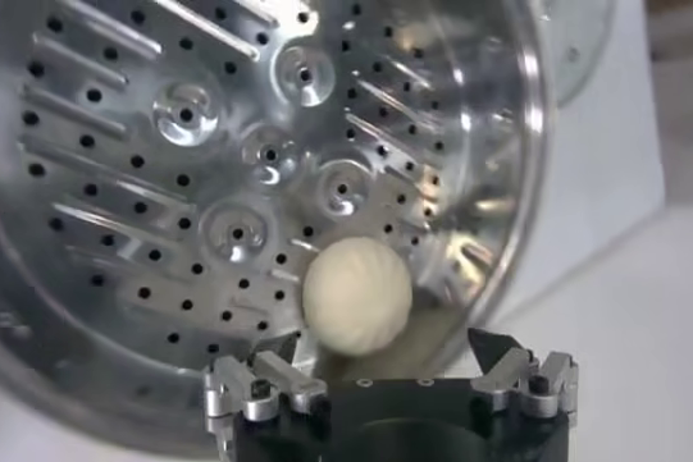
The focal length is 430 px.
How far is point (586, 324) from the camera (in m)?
0.509
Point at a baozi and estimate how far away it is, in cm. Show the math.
Pixel: (356, 294)
Endpoints: (356, 237), (356, 356)
Span in pixels = 356 − 237 = 119 px
Real span ≈ 7.5 cm
Depth = focal length × real span / span in pixels = 430 × 7.5 / 119 = 27.1 cm
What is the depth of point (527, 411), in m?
0.149
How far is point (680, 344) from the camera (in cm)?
44.1
